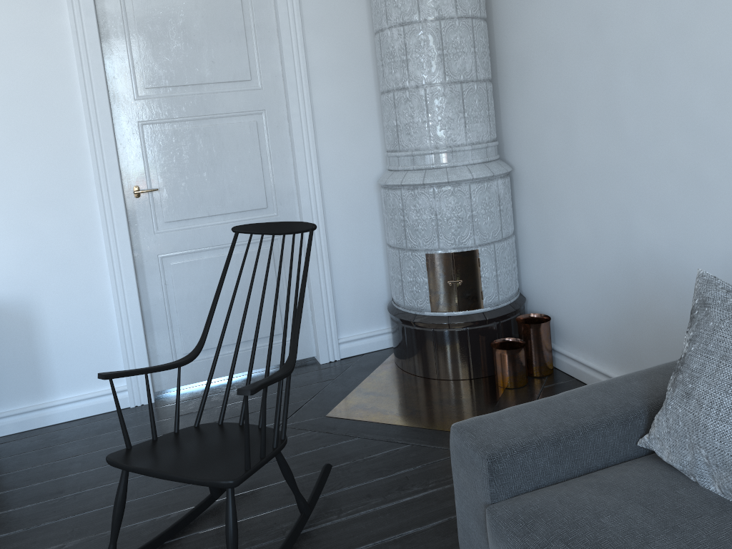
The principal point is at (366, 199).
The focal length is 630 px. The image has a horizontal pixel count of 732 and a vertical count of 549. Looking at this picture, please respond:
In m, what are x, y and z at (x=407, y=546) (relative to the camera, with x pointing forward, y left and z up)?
(2.01, -0.13, -1.11)

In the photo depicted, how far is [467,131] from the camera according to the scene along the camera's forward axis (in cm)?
317

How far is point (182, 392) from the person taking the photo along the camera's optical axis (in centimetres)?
346

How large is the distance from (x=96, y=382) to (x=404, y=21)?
2441 mm

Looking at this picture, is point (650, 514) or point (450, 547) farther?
point (450, 547)

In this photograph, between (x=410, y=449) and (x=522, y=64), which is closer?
(x=410, y=449)

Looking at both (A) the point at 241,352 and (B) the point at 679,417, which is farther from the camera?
(A) the point at 241,352

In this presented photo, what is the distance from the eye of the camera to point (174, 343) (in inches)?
136

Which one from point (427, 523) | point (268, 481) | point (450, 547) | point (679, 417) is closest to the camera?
point (679, 417)

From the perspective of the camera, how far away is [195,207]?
344 centimetres

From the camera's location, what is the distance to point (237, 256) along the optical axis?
3.54 meters

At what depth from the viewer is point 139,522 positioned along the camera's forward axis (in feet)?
7.51

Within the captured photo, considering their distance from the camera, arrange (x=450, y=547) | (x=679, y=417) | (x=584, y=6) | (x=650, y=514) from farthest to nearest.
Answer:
(x=584, y=6) → (x=450, y=547) → (x=679, y=417) → (x=650, y=514)

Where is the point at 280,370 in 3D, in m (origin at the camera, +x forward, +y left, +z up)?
(2.06, 0.28, -0.56)

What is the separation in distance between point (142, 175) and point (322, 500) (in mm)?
1905

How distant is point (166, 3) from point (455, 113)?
1623 mm

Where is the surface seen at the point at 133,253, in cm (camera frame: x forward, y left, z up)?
(335, 124, -29)

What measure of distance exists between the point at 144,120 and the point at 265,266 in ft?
3.39

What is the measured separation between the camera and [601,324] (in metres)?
2.89

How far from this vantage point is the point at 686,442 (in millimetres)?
1527

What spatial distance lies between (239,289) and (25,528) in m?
1.52

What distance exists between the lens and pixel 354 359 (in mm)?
3687

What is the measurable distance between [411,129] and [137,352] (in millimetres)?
1848
